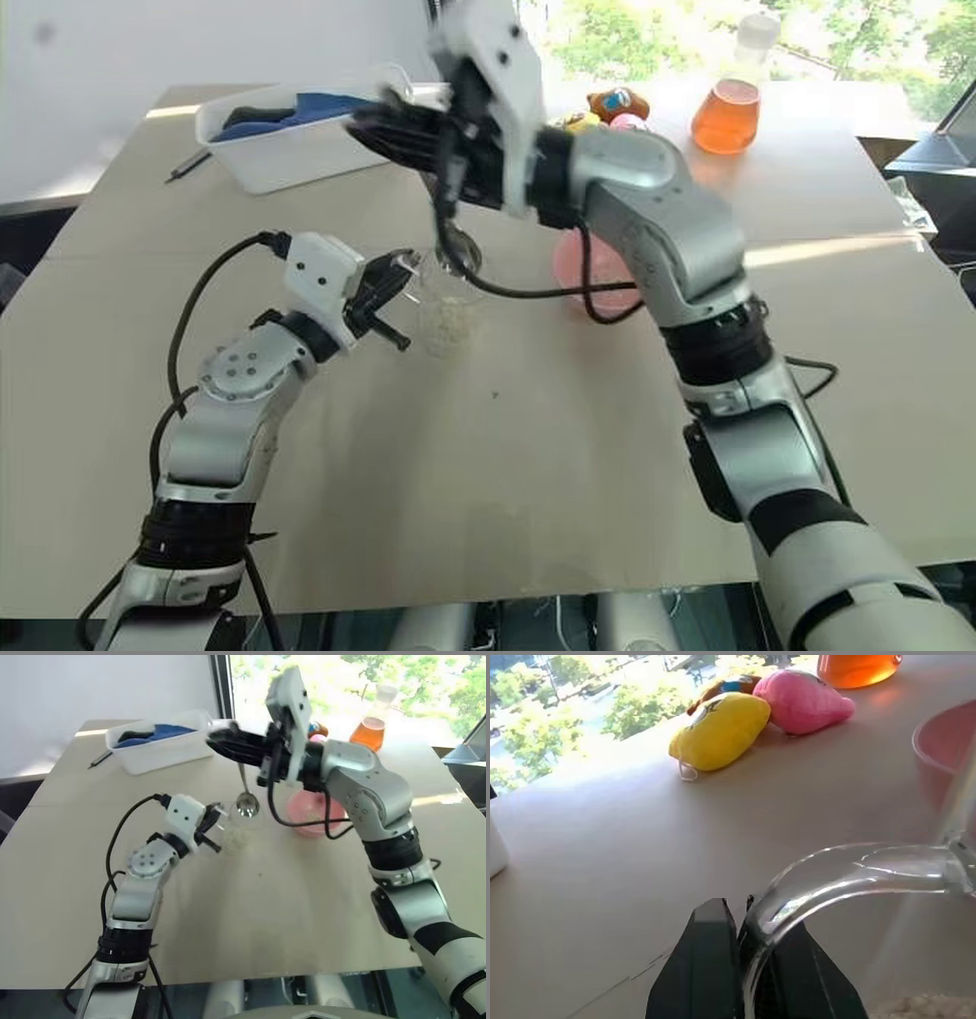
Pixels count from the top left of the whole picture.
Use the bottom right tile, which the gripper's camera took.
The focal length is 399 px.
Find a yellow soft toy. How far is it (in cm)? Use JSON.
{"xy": [722, 729], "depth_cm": 35.9}
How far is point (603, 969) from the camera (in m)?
0.217
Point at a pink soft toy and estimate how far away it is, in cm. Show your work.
Position in the image: (805, 700)
Edges: (761, 677), (831, 725)
Size in the image = √((831 - 761)² + (725 - 677)²) = 85 px
True size ≈ 8.2 cm
Distance from the camera = focal length × true size / size in the image = 399 × 8.2 / 85 = 38.5 cm
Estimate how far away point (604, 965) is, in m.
0.219
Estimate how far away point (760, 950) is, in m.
0.075
